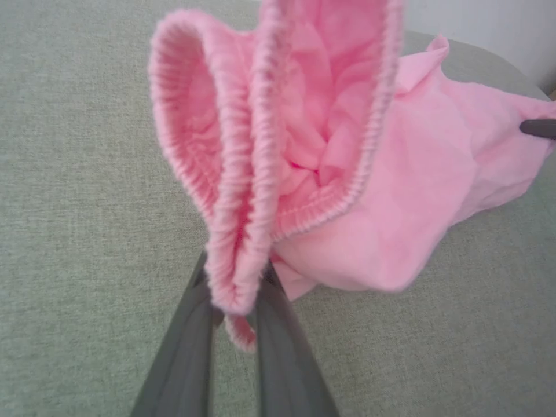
Prompt: Taking 500 millimetres as the threshold, is the surface at (547, 350) beyond it from the camera?
Response: Nope.

Prompt: does the surface at (93, 149) exceed 300 millimetres in distance from the camera
Response: Nope.

Prompt: Figure out whether the surface at (46, 54) or the surface at (57, 351) is nearer the camera.
Response: The surface at (57, 351) is closest.

Prompt: More than 50 millimetres between the camera and the surface at (88, 300)?
Response: Yep.

Prompt: Find the distance between the surface at (531, 303) and the surface at (46, 54).
Response: That's roughly 385 millimetres.

